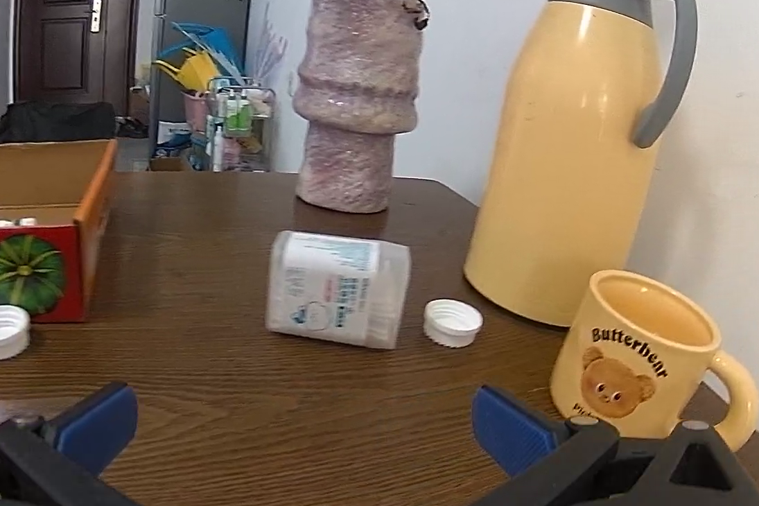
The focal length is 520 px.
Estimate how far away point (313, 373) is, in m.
0.30
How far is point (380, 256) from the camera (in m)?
0.31
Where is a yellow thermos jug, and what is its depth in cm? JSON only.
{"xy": [579, 139], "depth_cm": 32.7}
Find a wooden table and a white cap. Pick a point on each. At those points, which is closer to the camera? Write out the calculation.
Wooden table: at (235, 389), depth ≈ 28.4 cm
White cap: at (452, 321), depth ≈ 34.5 cm
Compare the depths: 28.4 < 34.5
Answer: wooden table
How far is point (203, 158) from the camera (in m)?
2.26
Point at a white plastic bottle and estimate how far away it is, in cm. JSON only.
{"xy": [338, 288], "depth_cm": 31.0}
